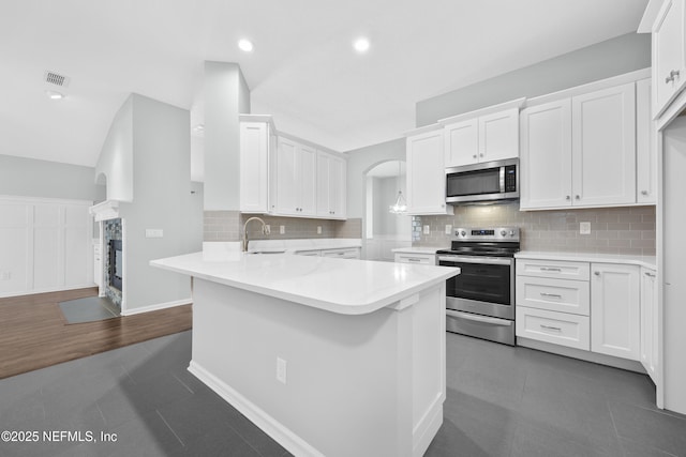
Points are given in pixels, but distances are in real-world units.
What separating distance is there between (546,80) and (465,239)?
6.24 feet

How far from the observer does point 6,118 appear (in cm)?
411

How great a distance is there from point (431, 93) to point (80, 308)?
5.85m

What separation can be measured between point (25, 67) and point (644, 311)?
638 cm

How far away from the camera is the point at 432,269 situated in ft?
5.22

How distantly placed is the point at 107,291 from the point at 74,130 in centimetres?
272

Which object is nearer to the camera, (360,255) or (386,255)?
(360,255)

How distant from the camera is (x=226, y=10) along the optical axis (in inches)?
90.1

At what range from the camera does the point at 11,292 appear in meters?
4.77

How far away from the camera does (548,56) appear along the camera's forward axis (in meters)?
2.90

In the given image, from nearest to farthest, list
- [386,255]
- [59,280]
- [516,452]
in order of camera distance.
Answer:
1. [516,452]
2. [59,280]
3. [386,255]

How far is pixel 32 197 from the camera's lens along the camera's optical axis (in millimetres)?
5020

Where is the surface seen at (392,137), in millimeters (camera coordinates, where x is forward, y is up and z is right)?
(5211, 1718, 940)

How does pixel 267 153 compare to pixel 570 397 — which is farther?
pixel 267 153

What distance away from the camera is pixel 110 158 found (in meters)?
4.55

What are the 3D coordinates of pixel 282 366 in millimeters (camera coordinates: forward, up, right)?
(1427, -714, -313)

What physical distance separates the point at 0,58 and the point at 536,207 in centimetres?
583

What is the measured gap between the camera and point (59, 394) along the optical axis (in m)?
1.91

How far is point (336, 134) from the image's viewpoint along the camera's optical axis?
16.4ft

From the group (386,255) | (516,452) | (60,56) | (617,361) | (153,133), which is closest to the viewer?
(516,452)

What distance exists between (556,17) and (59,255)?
26.8 ft

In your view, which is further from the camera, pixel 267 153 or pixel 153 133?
pixel 153 133

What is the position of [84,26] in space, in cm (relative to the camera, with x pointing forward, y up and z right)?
(251, 184, -235)
